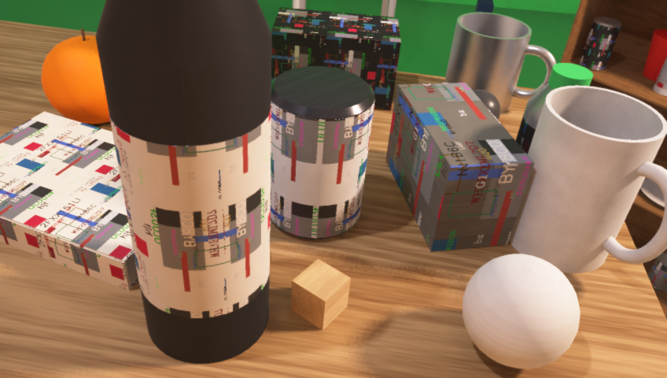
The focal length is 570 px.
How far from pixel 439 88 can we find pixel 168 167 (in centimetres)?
28.7

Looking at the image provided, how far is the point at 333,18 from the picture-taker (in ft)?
1.958

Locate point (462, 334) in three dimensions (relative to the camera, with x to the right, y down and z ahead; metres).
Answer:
(0.083, 0.093, 0.368)

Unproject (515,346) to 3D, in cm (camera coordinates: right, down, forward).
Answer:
(10.0, 8.7, 31.4)

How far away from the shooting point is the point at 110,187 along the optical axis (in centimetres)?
42.2

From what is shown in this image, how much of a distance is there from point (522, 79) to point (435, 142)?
2.490 m

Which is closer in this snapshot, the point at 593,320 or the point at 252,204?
the point at 252,204

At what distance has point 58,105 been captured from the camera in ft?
1.653

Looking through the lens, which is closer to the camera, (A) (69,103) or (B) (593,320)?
(B) (593,320)

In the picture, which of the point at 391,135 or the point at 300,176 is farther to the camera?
the point at 391,135

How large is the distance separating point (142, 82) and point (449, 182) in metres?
0.227

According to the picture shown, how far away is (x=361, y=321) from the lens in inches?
14.56

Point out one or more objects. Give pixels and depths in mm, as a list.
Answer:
- box (339, 46): 565 mm
- mug (589, 179): 374 mm
- cube (320, 294): 351 mm

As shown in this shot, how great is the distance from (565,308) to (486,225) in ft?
0.383

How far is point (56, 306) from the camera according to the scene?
362 mm

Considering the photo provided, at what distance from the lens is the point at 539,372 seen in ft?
1.141

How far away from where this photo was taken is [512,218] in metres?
0.425

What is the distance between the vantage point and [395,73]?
579 millimetres
